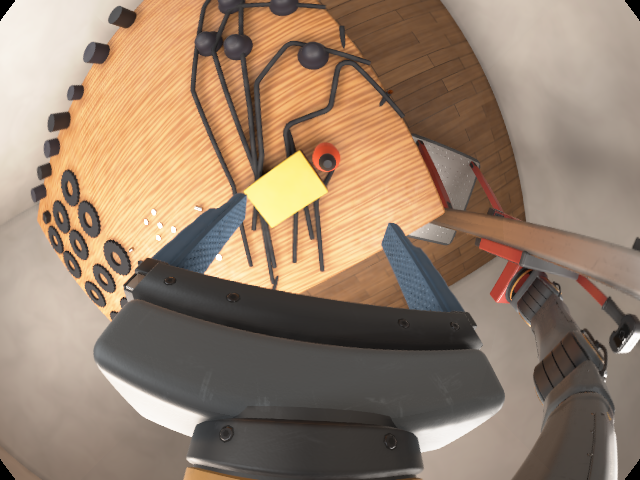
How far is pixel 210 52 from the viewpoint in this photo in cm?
46.7

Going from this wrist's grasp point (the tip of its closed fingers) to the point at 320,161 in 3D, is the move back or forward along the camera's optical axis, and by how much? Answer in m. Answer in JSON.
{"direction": "forward", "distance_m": 0.246}

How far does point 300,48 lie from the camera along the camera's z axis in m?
0.481

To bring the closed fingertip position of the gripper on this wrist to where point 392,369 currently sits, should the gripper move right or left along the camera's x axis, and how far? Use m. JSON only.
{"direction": "right", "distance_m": 0.023}

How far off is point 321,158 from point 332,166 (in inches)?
1.08

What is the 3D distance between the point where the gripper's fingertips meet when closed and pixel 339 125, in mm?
492

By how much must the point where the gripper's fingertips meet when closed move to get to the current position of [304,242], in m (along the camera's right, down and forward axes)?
(-0.047, 0.026, 0.551)

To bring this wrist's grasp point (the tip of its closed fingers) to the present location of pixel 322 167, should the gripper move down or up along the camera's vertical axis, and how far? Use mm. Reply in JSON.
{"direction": "up", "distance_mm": 129}

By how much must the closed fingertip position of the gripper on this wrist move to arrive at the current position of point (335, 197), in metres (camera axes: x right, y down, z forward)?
(0.049, -0.109, 0.483)

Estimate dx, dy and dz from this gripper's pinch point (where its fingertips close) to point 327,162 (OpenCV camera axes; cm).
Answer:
(1.8, -13.3, 23.2)

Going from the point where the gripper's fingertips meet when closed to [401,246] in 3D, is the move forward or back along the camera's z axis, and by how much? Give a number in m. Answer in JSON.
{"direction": "back", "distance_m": 0.039}

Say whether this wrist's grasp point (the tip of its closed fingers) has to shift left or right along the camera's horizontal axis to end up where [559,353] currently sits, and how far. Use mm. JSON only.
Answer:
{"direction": "right", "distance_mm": 326}

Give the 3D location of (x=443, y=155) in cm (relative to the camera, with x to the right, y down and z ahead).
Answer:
(69.3, -47.4, 112.7)

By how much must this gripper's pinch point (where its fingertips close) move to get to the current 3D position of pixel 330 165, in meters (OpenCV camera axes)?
(0.024, -0.128, 0.234)

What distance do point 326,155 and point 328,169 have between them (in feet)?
0.096

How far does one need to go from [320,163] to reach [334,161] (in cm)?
2.9

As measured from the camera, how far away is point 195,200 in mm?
690

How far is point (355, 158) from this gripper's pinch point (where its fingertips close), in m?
0.491

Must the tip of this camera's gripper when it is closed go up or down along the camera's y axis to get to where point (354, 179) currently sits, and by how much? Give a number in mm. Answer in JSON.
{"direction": "up", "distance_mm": 159}

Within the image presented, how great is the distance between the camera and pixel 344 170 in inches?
25.70
